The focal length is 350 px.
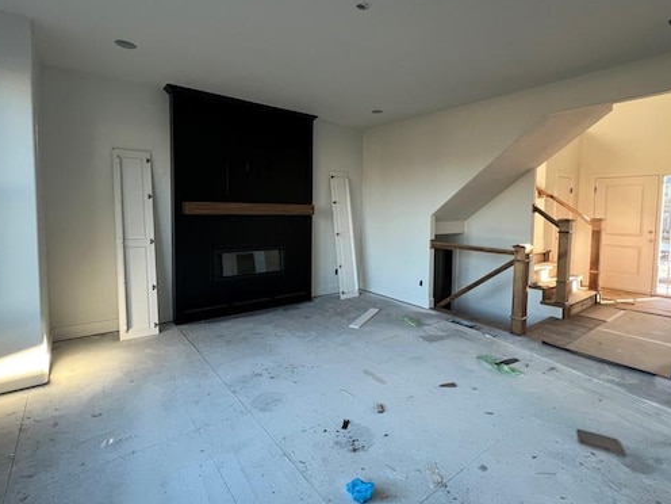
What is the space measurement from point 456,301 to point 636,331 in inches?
93.8

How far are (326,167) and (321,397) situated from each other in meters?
3.71

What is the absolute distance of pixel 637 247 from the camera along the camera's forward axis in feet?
19.9

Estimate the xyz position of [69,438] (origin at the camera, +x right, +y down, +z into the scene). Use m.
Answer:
(-1.57, 1.10, 2.25)

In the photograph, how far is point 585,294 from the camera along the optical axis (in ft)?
17.4

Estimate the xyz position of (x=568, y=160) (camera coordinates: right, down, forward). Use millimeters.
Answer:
(4300, -1691, 6181)

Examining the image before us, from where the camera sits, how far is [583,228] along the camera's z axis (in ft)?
20.3

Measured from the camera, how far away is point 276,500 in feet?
5.80

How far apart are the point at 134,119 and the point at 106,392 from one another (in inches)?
112

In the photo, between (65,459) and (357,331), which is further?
(357,331)

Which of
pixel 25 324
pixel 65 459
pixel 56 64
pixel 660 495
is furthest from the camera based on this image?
pixel 56 64

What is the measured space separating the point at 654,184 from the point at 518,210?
3.07 meters

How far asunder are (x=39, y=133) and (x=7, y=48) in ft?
3.69

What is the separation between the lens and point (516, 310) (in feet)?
13.0

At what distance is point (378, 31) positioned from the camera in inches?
101

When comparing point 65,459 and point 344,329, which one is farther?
point 344,329

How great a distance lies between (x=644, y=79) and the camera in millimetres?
2830

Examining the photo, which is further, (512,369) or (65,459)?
(512,369)

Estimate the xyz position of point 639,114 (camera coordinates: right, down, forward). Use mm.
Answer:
(5358, -2428, 5823)

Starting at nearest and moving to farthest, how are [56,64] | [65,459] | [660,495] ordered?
[660,495], [65,459], [56,64]

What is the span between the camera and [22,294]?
2743 millimetres

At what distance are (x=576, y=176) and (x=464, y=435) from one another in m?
6.37

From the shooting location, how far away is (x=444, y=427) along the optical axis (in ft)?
7.53
